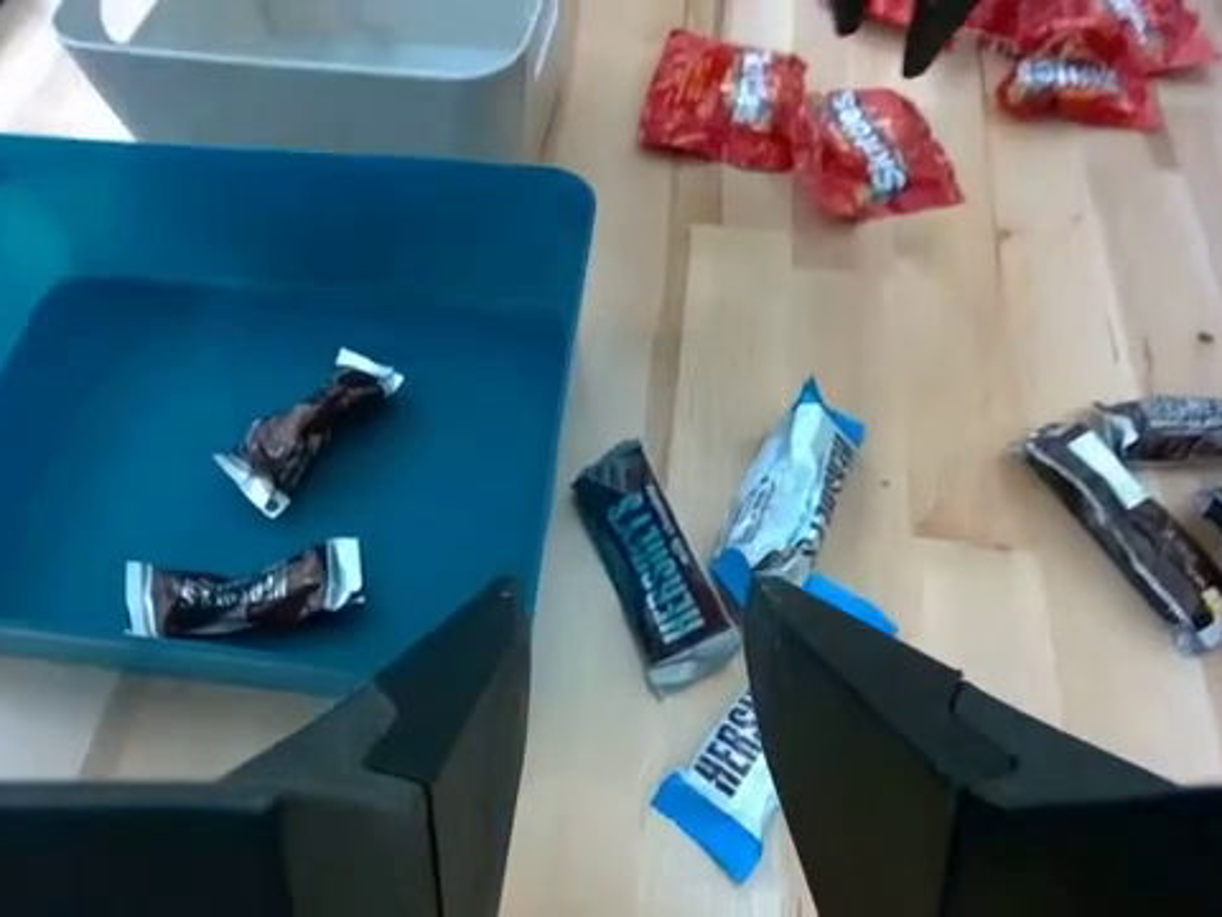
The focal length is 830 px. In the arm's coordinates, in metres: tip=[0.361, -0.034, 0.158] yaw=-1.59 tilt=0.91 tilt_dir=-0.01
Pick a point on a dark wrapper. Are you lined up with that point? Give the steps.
Dark wrapper: at (678, 622)
Where the gripper would land if lowered vertically: (605, 822)
Offset right in the image ≈ 0.025 m
Offset up in the image ≈ 0.056 m
Image right, in the arm's axes = (cos(yaw), sin(yaw)) = (cos(-1.59), sin(-1.59)) = (-0.019, -1.000)
Image up, in the arm's axes = (-sin(yaw), cos(yaw)) = (1.000, -0.019)
Move = offset right × image right + offset up × image up = 0.025 × (-0.019, -1.000) + 0.056 × (1.000, -0.019) = (0.056, -0.026) m
Goal = tip + move = (0.361, -0.034) + (0.056, -0.026) = (0.417, -0.060) m
Length of the move = √(0.056² + (-0.026)²) = 0.062 m
Lined up (within 0.02 m)? 0.062 ≥ 0.02, so no
